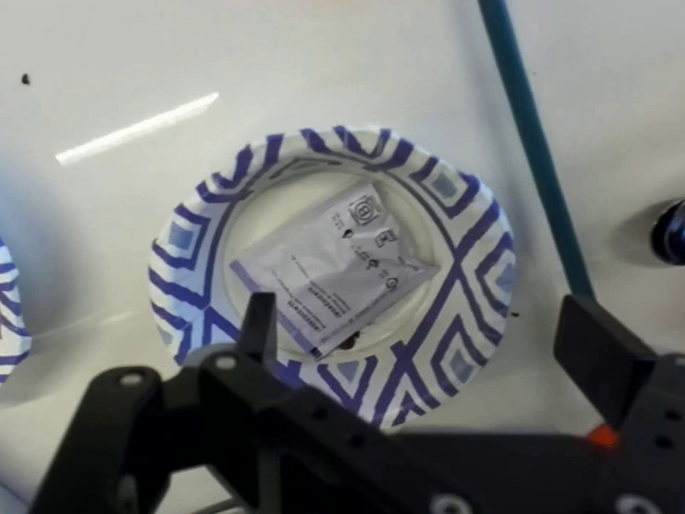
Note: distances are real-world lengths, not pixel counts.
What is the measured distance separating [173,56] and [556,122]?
15.6 cm

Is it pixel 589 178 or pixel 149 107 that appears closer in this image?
pixel 149 107

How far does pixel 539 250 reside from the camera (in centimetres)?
25.0

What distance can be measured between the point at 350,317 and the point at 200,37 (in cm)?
13.8

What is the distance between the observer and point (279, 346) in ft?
0.865

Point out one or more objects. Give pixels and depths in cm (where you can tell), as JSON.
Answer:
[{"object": "blue-patterned plate", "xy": [478, 343], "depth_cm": 23.0}, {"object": "small white sachet", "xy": [338, 265], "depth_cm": 23.6}, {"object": "blue cable", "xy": [535, 142]}]

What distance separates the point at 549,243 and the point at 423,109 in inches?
3.51

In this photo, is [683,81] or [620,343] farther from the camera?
[683,81]

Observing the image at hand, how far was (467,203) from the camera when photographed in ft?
0.652

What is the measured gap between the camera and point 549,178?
0.208 metres

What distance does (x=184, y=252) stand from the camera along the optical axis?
205 millimetres

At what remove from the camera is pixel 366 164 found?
0.684 feet

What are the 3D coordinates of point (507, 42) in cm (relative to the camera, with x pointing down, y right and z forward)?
(-7.6, 5.8, 18.8)

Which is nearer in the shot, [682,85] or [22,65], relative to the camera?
[22,65]

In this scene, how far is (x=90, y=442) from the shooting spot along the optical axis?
8.8 centimetres

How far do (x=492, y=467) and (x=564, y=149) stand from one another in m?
0.174

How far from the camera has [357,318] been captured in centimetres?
25.4

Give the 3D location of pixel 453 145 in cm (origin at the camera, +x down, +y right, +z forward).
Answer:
(-4.7, 4.6, 22.2)
